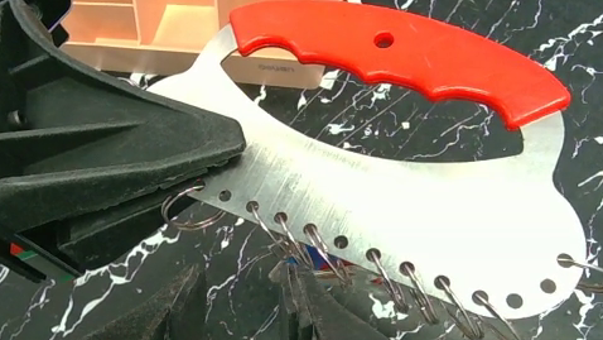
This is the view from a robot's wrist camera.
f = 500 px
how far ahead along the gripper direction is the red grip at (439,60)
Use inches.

2.1 inches

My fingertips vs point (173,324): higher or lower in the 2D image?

higher

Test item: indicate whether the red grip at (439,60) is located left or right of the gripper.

right

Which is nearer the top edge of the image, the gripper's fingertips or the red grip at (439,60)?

the red grip at (439,60)

